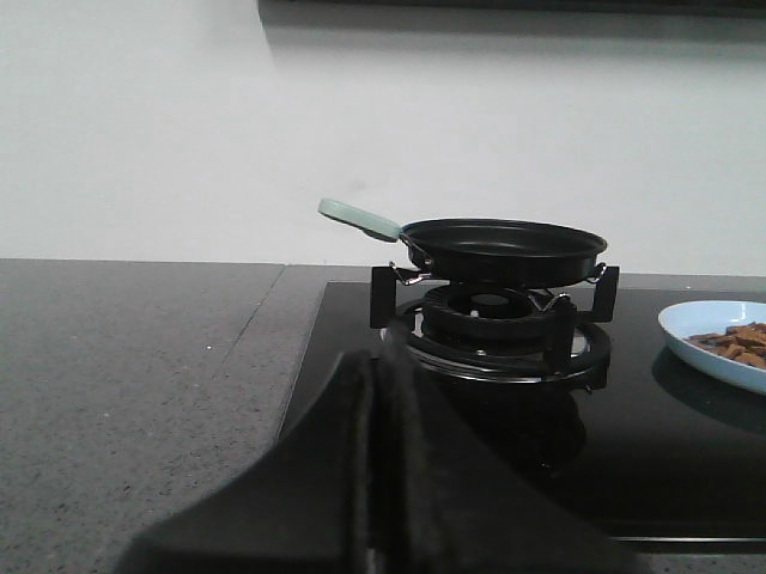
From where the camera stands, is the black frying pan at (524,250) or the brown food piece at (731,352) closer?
The brown food piece
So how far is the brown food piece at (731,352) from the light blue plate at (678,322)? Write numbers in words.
Seven centimetres
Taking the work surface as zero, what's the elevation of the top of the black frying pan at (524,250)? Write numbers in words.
Twelve centimetres
